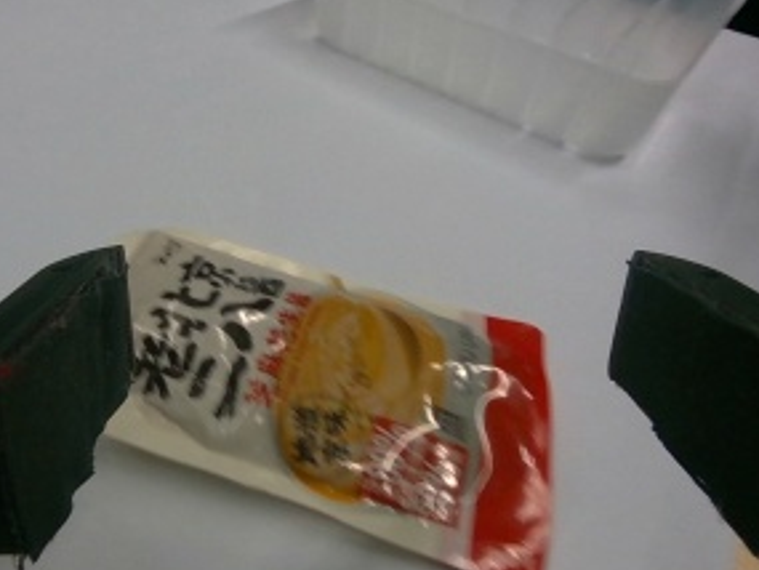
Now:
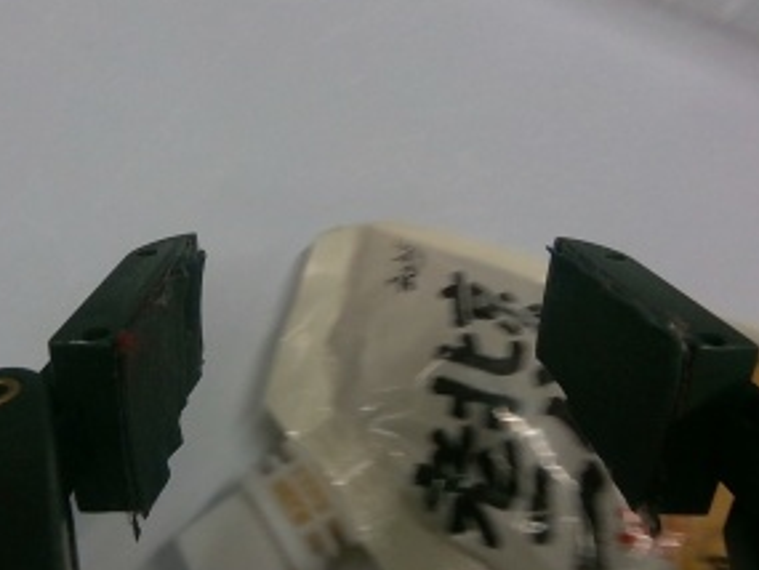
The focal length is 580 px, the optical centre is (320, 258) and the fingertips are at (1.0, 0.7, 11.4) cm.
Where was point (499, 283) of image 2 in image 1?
[226, 262]
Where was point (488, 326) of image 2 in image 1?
[203, 283]
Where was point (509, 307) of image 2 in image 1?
[227, 276]
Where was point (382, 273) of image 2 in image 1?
[152, 254]
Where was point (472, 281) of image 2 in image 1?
[206, 260]
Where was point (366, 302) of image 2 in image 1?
[133, 269]
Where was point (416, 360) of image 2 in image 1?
[148, 299]
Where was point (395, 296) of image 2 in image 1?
[153, 266]
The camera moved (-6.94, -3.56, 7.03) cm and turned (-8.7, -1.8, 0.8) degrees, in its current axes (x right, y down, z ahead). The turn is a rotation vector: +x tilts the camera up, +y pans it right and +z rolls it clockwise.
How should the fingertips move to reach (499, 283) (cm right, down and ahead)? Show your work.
Match in image 1: (226, 262)
Lens distortion: small
With the camera's turn undone = (226, 262) rotated by (8.7, 1.8, -0.8) degrees = (243, 175)
Disparity in x = 243 - 499 = -256 px
Pixels from centre = 243 - 320 = -77 px
Depth = (focal length * move right - pixels from centre * move ahead) / disparity = (580 * (-6.94) - (-77) * 7.03) / (-256) = (-4025.2 - (-541.31)) / (-256) = -3483.89 / (-256) = 13.6 cm
Right of the camera = (x - centre x) * depth / focal length = (499 - 320) * 13.6 / 580 = 4.2 cm
Down from the camera = (y - centre y) * depth / focal length = (283 - 258) * 13.6 / 580 = 0.6 cm
Offset = (right, down, depth) - fingertips = (4.2, 0.6, 13.6) - (1.0, 0.7, 11.4) = (3.2, -0.1, 2.2) cm
Would closing now pinch that exact spot? no
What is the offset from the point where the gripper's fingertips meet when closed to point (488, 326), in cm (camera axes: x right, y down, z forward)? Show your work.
Match in image 1: (203, 283)
Lens distortion: small
With the camera's turn undone = (203, 283) rotated by (8.7, 1.8, -0.8) degrees = (221, 196)
Disparity in x = 221 - 488 = -267 px
Pixels from centre = 221 - 320 = -99 px
Depth = (focal length * move right - pixels from centre * move ahead) / disparity = (580 * (-6.94) - (-99) * 7.03) / (-267) = (-4025.2 - (-695.97)) / (-267) = -3329.23 / (-267) = 12.5 cm
Right of the camera = (x - centre x) * depth / focal length = (488 - 320) * 12.5 / 580 = 3.6 cm
Down from the camera = (y - centre y) * depth / focal length = (326 - 258) * 12.5 / 580 = 1.5 cm
Offset = (right, down, depth) - fingertips = (3.6, 1.5, 12.5) - (1.0, 0.7, 11.4) = (2.6, 0.8, 1.1) cm
Would closing now pinch that exact spot? maybe
